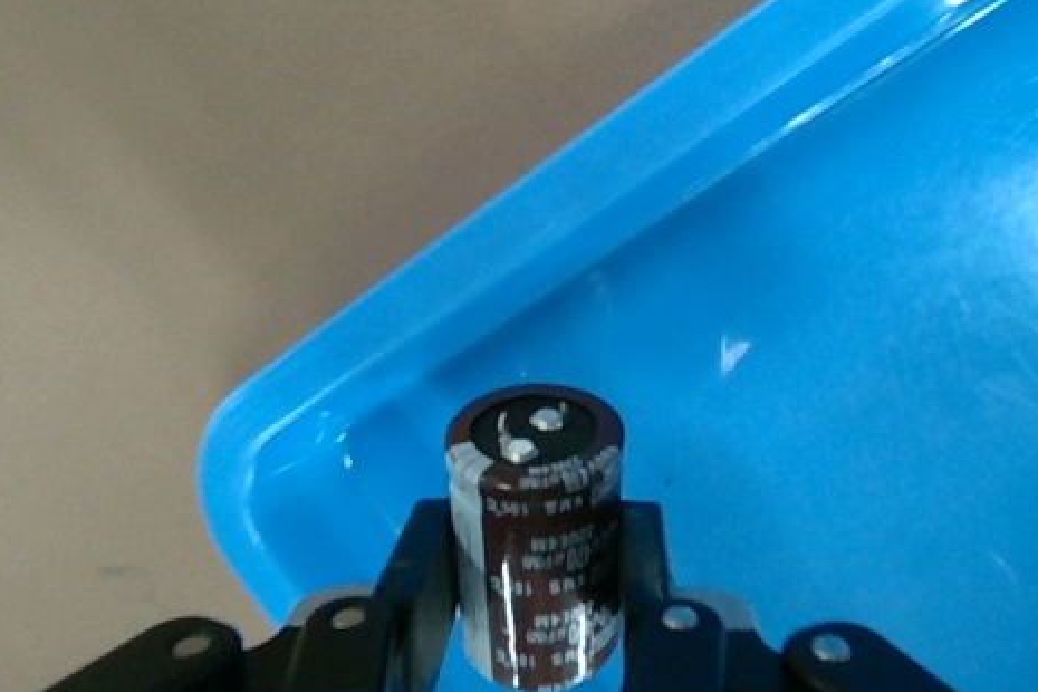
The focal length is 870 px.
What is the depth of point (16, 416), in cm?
25.9
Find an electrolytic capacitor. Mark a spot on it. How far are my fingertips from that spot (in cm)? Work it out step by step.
Where the fingertips would meet: pixel (535, 582), depth ~ 16.4 cm
Electrolytic capacitor: pixel (534, 527), depth ~ 13.5 cm
Forward = object depth - fingertip depth = 13.5 - 16.4 = -2.9 cm
Right of the fingertips ~ 0.2 cm
Down from the fingertips ~ -2.0 cm
Total distance = sqrt(forward**2 + right**2 + down**2) = sqrt((-2.9)**2 + 0.2**2 + (-2.0)**2) = 3.5 cm
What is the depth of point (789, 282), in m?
0.185
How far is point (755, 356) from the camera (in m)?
0.191
